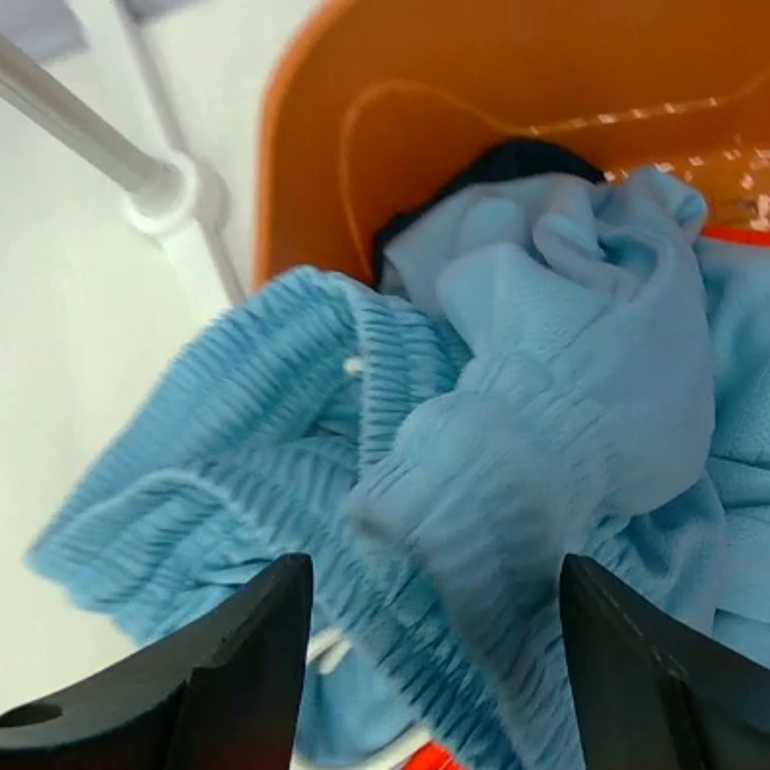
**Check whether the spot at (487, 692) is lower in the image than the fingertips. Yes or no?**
Yes

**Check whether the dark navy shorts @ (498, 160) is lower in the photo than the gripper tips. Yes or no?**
No

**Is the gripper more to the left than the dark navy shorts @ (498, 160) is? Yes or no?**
Yes

